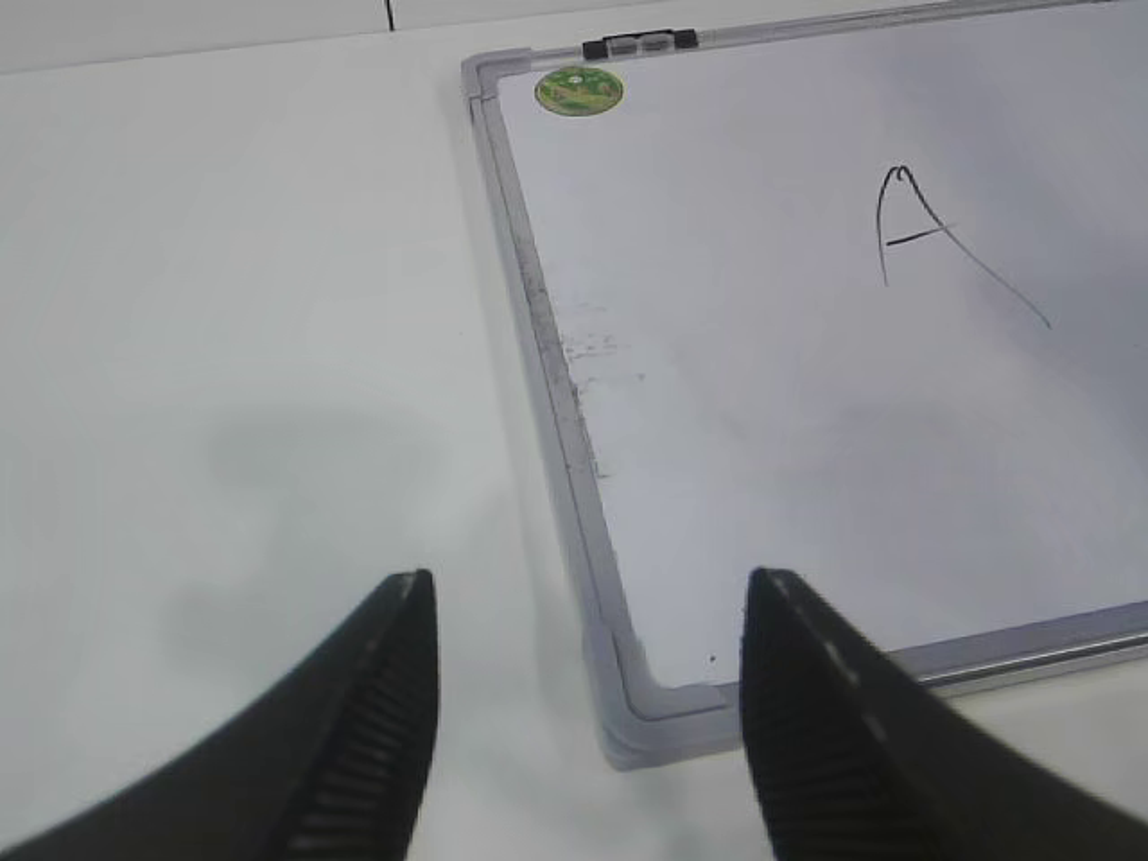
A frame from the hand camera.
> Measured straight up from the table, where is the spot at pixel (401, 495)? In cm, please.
Roughly 0.0 cm
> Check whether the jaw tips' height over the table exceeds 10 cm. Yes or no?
Yes
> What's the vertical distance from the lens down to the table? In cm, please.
Roughly 31.3 cm
